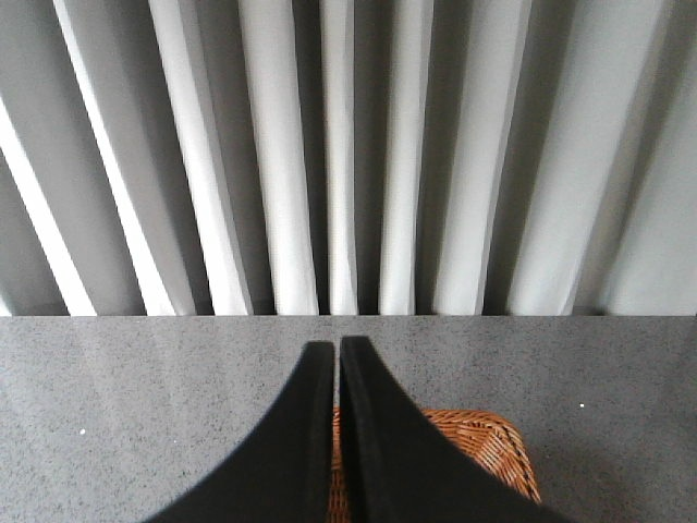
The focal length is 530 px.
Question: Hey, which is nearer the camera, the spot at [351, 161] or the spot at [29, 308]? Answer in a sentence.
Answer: When the spot at [351, 161] and the spot at [29, 308] are compared by distance to the camera, the closer is the spot at [351, 161].

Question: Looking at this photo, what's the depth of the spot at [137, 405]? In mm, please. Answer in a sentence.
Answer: Looking through the camera, the spot at [137, 405] is about 637 mm away.

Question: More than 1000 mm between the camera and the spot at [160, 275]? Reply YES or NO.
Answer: NO.

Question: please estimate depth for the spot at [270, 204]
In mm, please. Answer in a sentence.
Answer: The camera depth at the spot at [270, 204] is 664 mm.

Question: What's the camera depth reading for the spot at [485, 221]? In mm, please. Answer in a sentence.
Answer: The spot at [485, 221] appears at a camera distance of 650 mm.

